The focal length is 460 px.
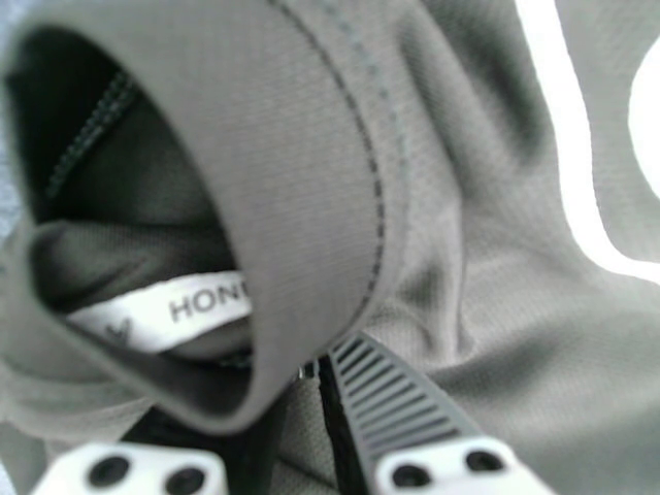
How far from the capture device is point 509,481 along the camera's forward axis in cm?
7.0

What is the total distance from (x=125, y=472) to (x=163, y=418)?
0.01 meters

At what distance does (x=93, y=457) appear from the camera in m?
0.07

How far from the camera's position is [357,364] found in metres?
0.10

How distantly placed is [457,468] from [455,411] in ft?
0.05

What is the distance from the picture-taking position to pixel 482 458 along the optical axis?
0.249ft

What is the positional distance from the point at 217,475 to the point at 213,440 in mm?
12

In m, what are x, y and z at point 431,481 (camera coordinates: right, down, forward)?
(0.016, 0.035, 0.071)

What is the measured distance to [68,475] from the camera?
6.8cm

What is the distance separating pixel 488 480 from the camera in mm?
70

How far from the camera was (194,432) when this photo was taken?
0.271 ft

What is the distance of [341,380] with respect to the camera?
0.319 ft

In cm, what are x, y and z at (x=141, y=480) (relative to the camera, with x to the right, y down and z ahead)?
(-2.7, 3.4, 6.9)

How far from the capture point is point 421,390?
93 millimetres

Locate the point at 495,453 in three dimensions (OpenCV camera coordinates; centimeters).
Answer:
(2.7, 3.3, 7.5)
